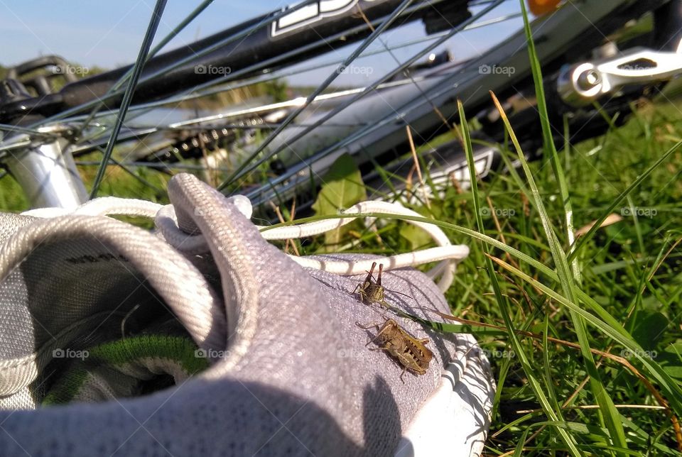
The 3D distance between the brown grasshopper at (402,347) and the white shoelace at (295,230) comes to 2.0 inches.
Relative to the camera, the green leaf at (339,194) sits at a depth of 13.2 inches.
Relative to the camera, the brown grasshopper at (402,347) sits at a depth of 7.8 inches.
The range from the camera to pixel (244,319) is 6.2 inches.
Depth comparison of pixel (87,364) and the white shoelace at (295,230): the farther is the white shoelace at (295,230).
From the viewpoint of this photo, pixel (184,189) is 6.9 inches away.
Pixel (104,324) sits 8.0 inches from the camera.
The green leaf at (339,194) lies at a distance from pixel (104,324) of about 6.1 inches.
